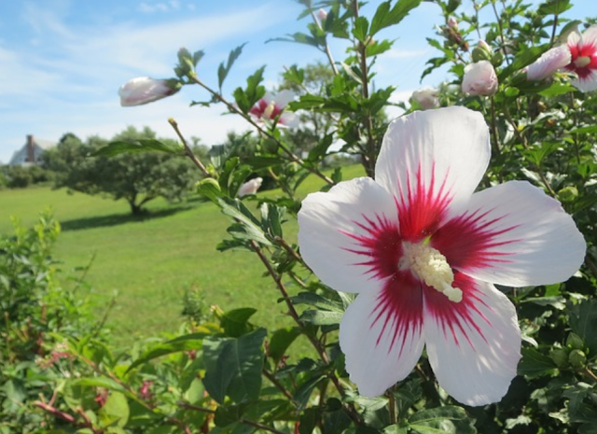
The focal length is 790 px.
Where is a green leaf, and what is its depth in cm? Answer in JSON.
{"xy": [137, 147], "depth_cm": 43.9}
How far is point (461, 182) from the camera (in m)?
0.409
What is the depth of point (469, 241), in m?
0.413
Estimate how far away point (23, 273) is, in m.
0.535
